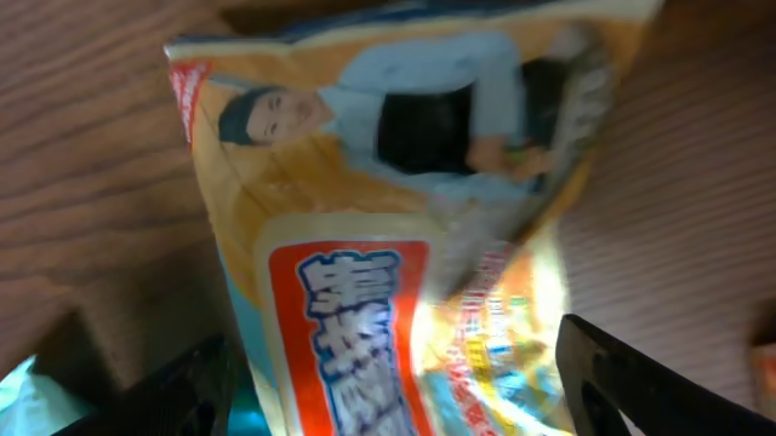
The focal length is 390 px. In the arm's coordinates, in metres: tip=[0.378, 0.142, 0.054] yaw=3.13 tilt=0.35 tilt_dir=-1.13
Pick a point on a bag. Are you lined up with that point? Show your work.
Bag: at (400, 230)
Where the gripper would land: (408, 289)
Error right in the image ≈ 0.004 m
Error up in the image ≈ 0.031 m
Image right, in the arm's axes = (cos(yaw), sin(yaw)) = (cos(3.13), sin(3.13)) = (-1.000, 0.012)
Image up, in the arm's axes = (-sin(yaw), cos(yaw)) = (-0.012, -1.000)
Move = error right · image right + error up · image up = 0.004 · (-1.000, 0.012) + 0.031 · (-0.012, -1.000) = (-0.004, -0.031) m
Goal = tip + move = (0.378, 0.142) + (-0.004, -0.031) = (0.374, 0.111) m
Length of the move = √((-0.004)² + (-0.031)²) = 0.031 m
Lined up (within 0.02 m)? 0.031 ≥ 0.02, so no
